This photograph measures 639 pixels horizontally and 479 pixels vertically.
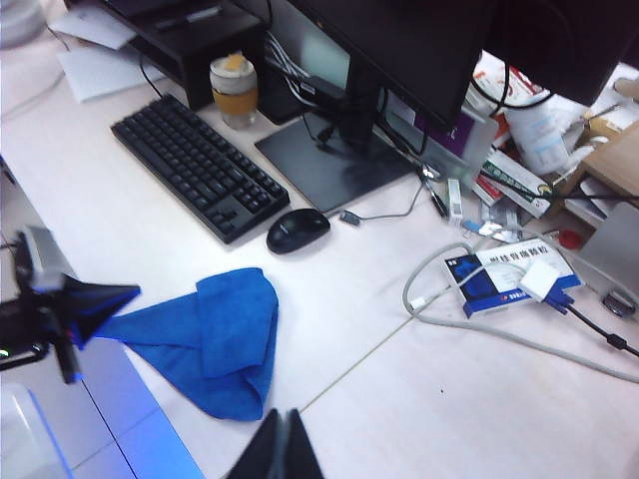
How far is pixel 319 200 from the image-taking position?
0.796 m

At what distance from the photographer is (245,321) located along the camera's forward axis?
622 mm

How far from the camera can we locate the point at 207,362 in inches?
23.26

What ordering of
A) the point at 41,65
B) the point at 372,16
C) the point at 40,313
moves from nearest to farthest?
the point at 40,313, the point at 372,16, the point at 41,65

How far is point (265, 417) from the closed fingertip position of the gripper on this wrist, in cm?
51.7

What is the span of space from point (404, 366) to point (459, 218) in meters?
0.280

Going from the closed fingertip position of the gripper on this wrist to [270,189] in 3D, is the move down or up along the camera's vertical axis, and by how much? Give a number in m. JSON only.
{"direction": "up", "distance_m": 0.120}

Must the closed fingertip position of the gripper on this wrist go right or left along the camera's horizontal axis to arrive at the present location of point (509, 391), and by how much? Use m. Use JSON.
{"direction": "right", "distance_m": 0.255}

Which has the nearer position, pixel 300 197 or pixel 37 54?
pixel 300 197

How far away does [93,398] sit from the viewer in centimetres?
131.6

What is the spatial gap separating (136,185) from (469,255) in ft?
1.922

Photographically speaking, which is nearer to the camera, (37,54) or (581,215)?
(581,215)

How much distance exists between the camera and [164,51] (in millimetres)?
902

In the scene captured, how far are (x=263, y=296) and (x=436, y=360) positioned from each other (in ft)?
0.849

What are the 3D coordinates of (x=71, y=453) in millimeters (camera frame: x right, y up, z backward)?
(-683, -580, -1224)

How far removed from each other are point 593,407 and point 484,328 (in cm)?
16.5

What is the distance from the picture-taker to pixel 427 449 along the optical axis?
55.9cm

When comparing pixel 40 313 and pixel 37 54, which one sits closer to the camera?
pixel 40 313

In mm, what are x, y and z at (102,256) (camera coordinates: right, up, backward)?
(-349, -30, -714)

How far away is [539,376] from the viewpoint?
0.625m

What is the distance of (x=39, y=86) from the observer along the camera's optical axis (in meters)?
0.976

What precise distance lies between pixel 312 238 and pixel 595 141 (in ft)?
1.867

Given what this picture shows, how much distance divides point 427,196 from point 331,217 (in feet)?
0.608

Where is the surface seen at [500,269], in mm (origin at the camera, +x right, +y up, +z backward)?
(271, -49, -704)

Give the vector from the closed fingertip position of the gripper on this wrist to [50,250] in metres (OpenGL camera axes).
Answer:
(-0.243, 0.025, -0.322)

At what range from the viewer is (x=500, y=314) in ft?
2.237

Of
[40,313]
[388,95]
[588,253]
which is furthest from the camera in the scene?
[388,95]
